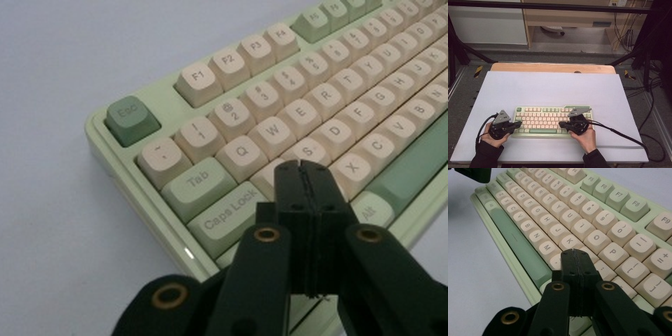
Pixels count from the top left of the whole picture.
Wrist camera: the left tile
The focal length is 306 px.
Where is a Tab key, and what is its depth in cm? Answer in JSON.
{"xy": [198, 184], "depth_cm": 12.6}
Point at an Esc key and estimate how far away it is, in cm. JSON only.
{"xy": [132, 120], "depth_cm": 13.4}
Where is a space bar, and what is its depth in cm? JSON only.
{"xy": [441, 138], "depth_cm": 15.3}
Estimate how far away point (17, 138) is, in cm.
17.0
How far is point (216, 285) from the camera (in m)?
0.064
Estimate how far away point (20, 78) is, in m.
0.195
